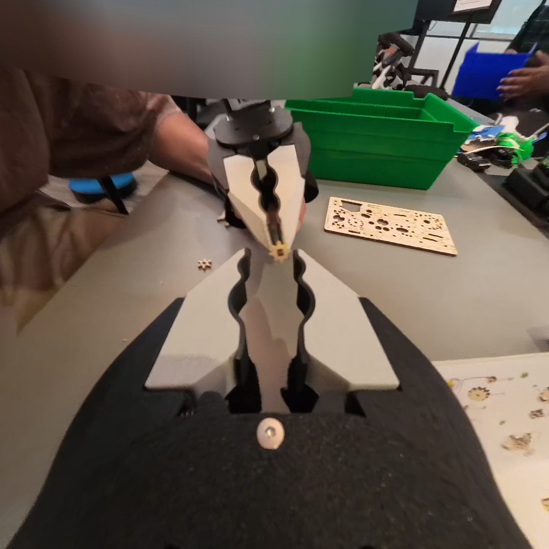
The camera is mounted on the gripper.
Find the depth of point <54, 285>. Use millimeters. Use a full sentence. The range from the camera to point <54, 285> is 277 mm.
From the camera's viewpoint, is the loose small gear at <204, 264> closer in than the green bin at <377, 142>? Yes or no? yes
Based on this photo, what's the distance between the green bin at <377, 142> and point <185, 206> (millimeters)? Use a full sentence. Measured in 3D, the distance from the green bin at <377, 142> to point <185, 206> is 303 mm.
